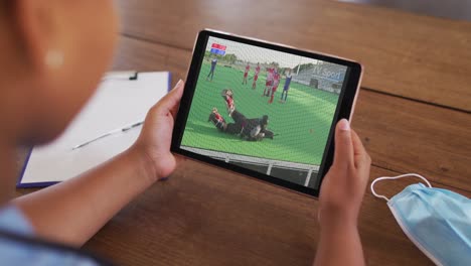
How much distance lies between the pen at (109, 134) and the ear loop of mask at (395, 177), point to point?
44.6cm
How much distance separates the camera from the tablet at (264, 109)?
91.5cm
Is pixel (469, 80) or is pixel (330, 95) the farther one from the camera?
pixel (469, 80)
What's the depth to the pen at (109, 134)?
101.2cm
